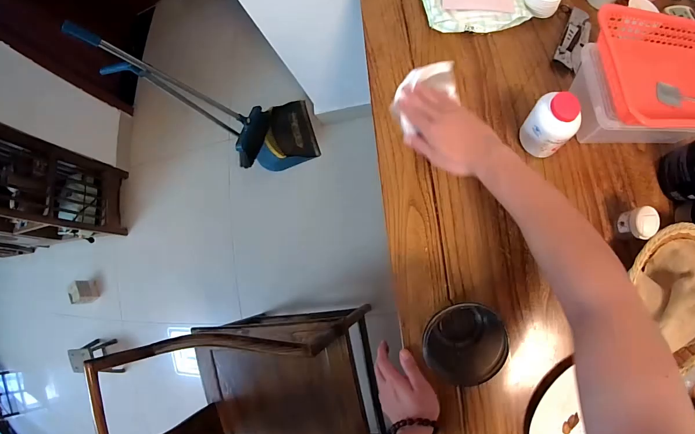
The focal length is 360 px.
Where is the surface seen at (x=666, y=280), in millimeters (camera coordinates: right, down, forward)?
(497, 114, 392)

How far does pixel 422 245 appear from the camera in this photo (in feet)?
1.669

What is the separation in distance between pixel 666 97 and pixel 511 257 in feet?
1.098

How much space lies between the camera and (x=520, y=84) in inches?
19.63

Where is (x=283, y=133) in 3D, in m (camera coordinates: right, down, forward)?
(-0.266, -0.334, 1.409)

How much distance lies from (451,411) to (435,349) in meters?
0.111

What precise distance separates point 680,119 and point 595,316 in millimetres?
313

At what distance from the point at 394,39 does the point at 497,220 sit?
35.0 cm

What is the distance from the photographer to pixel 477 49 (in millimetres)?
525

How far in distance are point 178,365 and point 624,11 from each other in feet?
19.733

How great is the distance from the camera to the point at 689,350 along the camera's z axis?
0.343 meters

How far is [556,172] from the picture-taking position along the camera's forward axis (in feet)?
1.561

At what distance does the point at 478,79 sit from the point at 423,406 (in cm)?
51.2

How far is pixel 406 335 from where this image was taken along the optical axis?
499 millimetres

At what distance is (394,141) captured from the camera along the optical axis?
0.531m

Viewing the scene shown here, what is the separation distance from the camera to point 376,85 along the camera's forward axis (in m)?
0.553

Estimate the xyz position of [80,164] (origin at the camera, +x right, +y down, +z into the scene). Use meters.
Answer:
(-1.364, -0.230, 1.416)

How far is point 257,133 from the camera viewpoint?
1226mm
